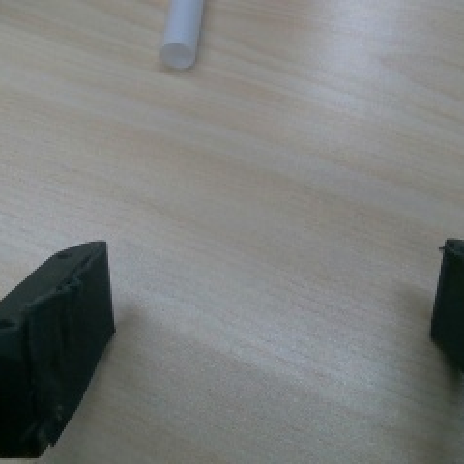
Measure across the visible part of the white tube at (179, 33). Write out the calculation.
True span ≈ 1.2 cm
Edge pixels: (165, 31), (198, 36)
Apparent span = √((198 - 165)² + (36 - 31)²) = 33 px
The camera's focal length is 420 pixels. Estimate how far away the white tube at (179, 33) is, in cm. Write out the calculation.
Depth = focal length · true span / apparent span = 420 · 1.2 / 33 = 15.3 cm
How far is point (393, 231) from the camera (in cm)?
11.8
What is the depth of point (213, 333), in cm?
10.4
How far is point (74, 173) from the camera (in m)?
0.128
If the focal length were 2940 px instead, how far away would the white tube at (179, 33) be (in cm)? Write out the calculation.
Depth = focal length · true span / apparent span = 2940 · 1.2 / 33 = 106.9 cm
